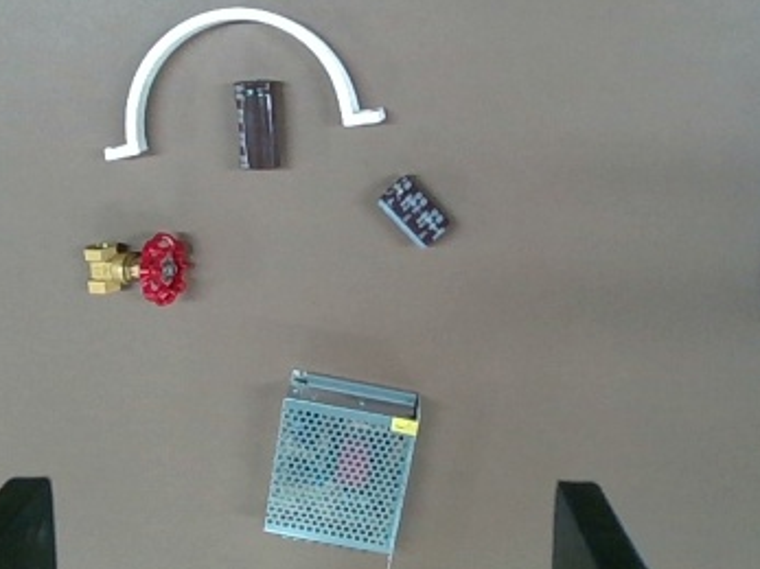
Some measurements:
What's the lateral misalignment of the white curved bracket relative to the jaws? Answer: Right 0.7 cm
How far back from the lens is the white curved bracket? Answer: 58.4 cm
